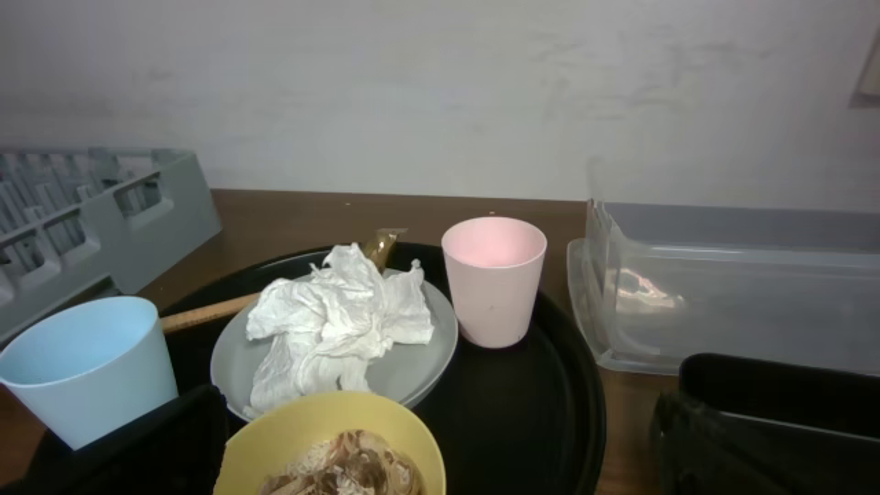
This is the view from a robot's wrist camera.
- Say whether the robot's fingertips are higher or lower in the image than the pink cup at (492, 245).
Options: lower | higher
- lower
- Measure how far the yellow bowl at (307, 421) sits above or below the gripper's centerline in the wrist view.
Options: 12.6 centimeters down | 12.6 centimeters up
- 12.6 centimeters down
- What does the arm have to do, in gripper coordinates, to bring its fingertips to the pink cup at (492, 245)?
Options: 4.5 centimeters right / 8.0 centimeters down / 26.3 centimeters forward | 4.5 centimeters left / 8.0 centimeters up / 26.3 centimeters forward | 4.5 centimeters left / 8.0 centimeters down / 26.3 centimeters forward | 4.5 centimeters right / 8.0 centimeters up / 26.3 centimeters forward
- 4.5 centimeters right / 8.0 centimeters down / 26.3 centimeters forward
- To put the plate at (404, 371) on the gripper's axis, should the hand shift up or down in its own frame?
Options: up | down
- down
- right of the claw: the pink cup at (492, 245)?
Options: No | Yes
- Yes
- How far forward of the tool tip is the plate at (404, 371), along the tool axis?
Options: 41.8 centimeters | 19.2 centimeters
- 19.2 centimeters
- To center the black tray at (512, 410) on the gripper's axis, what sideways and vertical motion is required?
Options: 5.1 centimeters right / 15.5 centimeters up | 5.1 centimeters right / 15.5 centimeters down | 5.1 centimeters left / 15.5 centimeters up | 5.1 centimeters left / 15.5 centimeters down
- 5.1 centimeters right / 15.5 centimeters down
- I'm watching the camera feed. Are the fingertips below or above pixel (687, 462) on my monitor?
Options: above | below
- above
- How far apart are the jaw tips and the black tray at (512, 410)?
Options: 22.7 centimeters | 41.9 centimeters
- 22.7 centimeters
